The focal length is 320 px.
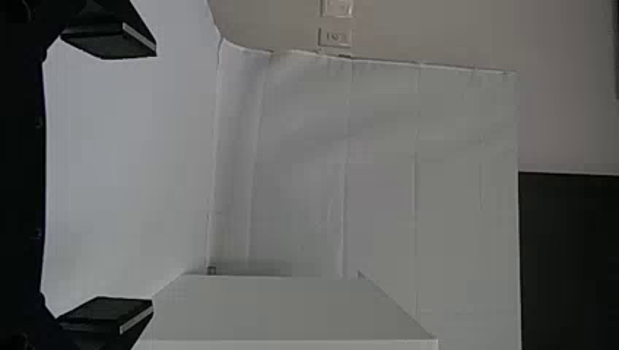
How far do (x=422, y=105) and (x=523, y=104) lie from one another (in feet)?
1.589

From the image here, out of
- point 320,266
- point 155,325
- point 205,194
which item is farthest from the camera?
point 320,266

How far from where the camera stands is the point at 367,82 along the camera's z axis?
40.20 inches

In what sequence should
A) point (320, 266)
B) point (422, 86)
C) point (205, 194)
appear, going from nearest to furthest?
point (205, 194) → point (320, 266) → point (422, 86)

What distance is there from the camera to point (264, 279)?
65.2cm

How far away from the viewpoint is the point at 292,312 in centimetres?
46.3

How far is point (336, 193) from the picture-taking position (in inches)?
38.37

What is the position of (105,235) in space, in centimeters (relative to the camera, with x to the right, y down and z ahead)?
(-23.8, 6.8, 36.6)

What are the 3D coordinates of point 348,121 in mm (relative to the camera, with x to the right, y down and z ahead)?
(125, -176, 1001)

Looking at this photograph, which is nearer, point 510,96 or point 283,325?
point 283,325

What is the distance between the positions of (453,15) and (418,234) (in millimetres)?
868

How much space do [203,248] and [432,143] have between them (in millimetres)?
774

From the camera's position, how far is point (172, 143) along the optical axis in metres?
0.584

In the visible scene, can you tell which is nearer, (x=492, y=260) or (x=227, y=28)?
(x=492, y=260)

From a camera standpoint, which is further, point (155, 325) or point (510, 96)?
point (510, 96)

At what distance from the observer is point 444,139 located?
40.60 inches

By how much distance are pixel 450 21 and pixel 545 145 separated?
600mm

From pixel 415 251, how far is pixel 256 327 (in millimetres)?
702

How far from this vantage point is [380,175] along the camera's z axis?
3.265 ft

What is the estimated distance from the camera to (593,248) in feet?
3.660

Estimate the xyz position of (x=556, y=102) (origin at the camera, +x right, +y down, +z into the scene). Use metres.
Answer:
(0.969, -0.291, 1.218)

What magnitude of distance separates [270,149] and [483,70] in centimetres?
77.7

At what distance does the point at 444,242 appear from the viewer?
995 millimetres
